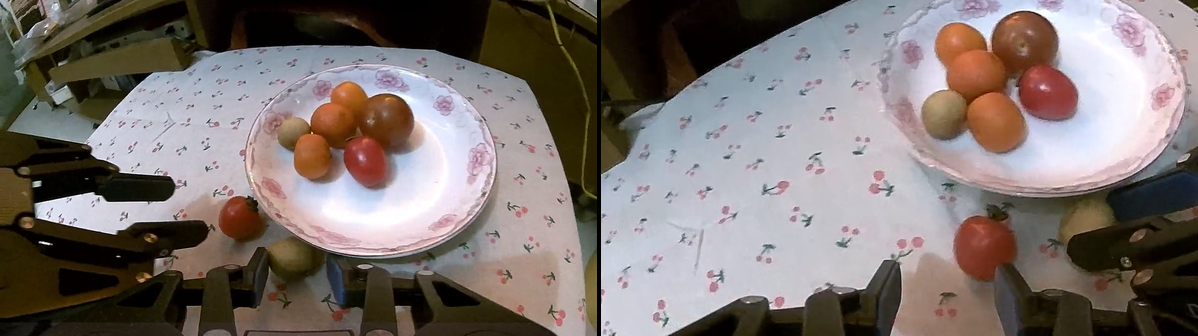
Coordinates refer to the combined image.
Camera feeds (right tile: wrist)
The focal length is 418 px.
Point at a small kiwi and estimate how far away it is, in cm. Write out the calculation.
Location: (944, 114)
Opposite edges: (940, 140), (947, 90)
Size in pixels = sqrt((947 - 940)**2 + (140 - 90)**2) = 50 px
Physical size ~ 2.7 cm
Distance = focal length * physical size / size in pixels = 418 * 2.7 / 50 = 22.6 cm
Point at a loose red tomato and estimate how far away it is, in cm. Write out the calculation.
Location: (985, 245)
Opposite edges: (959, 266), (1007, 225)
Size in pixels = sqrt((1007 - 959)**2 + (266 - 225)**2) = 63 px
Physical size ~ 2.9 cm
Distance = focal length * physical size / size in pixels = 418 * 2.9 / 63 = 19.2 cm
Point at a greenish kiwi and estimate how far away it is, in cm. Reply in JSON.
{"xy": [1087, 219], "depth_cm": 18.1}
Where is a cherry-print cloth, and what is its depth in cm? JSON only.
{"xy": [731, 178], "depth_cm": 24.7}
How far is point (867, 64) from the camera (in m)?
0.294
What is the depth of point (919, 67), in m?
0.260
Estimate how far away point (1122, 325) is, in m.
0.093
